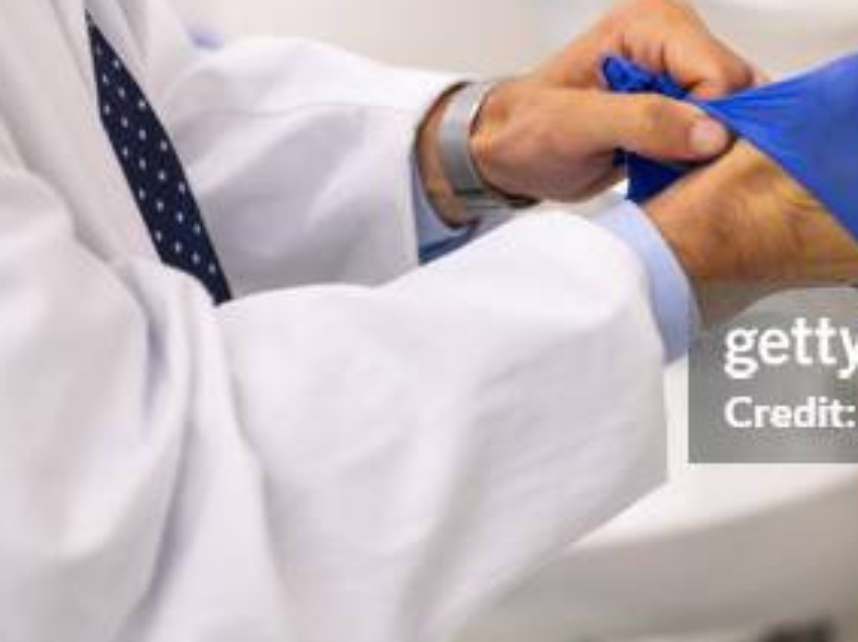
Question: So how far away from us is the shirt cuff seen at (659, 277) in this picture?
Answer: 117.9 cm.

